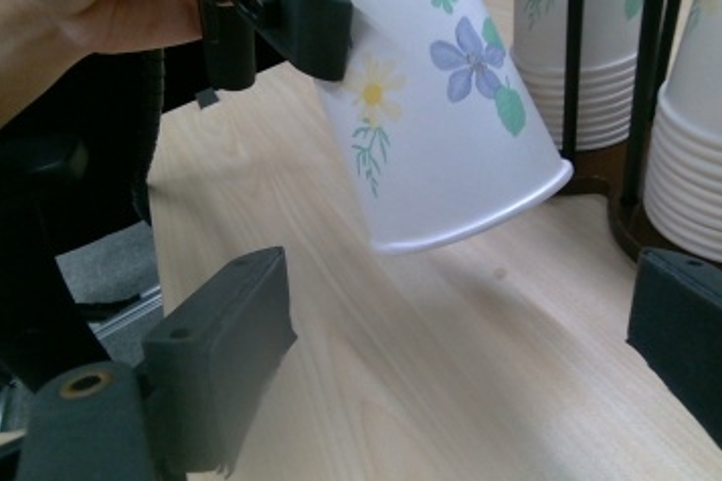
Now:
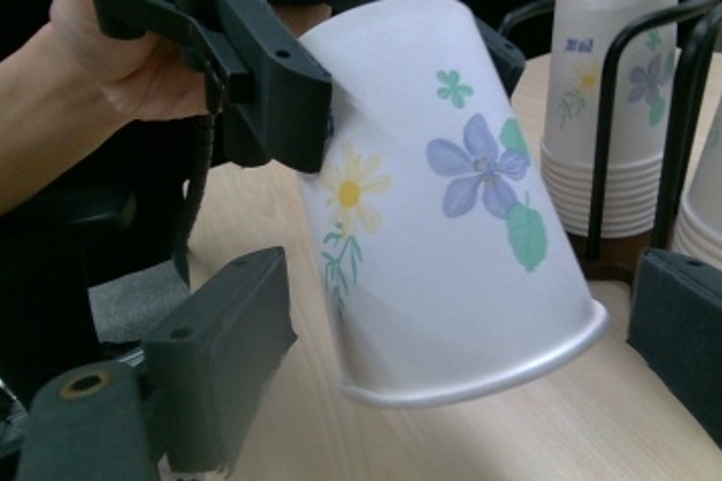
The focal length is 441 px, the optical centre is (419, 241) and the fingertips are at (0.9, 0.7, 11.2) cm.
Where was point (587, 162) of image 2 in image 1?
[558, 66]
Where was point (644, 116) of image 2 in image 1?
[618, 8]
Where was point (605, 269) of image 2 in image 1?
[581, 182]
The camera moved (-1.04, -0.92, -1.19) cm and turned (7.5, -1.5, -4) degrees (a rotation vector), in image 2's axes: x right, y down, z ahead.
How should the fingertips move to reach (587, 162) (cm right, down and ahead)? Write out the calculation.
In image 1: (558, 66)
Lens distortion: small
Without the rotation = (558, 66) rotated by (-7.5, 1.5, 4) degrees = (574, 139)
Parallax in y = 139 − 162 = -23 px
Pixels from centre = 139 − 241 = -102 px
Depth = (focal length × move down − pixels from centre × move ahead) ÷ parallax = (441 × (-0.92) − (-102) × (-1.19)) ÷ (-23) = (-405.72 − 121.38) ÷ (-23) = -527.1 ÷ (-23) = 22.9 cm
Right of the camera = (x − centre x) × depth ÷ focal length = (587 − 419) × 22.9 ÷ 441 = 8.7 cm
Down from the camera = (y − centre y) × depth ÷ focal length = (162 − 241) × 22.9 ÷ 441 = -4.1 cm
From the fingertips = (right, down, depth) − fingertips = (8.7, -4.1, 22.9) − (0.9, 0.7, 11.2) = (7.8, -4.8, 11.7) cm
Between the fingers? no
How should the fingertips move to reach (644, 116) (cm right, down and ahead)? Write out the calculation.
In image 1: (618, 8)
Lens distortion: small
Without the rotation = (618, 8) rotated by (-7.5, 1.5, 4) degrees = (634, 89)
Parallax in y = 89 − 116 = -27 px
Pixels from centre = 89 − 241 = -152 px
Depth = (focal length × move down − pixels from centre × move ahead) ÷ parallax = (441 × (-0.92) − (-152) × (-1.19)) ÷ (-27) = (-405.72 − 180.88) ÷ (-27) = -586.6 ÷ (-27) = 21.7 cm
Right of the camera = (x − centre x) × depth ÷ focal length = (644 − 419) × 21.7 ÷ 441 = 11.1 cm
Down from the camera = (y − centre y) × depth ÷ focal length = (116 − 241) × 21.7 ÷ 441 = -6.2 cm
From the fingertips = (right, down, depth) − fingertips = (11.1, -6.2, 21.7) − (0.9, 0.7, 11.2) = (10.2, -6.9, 10.5) cm
Between the fingers? no
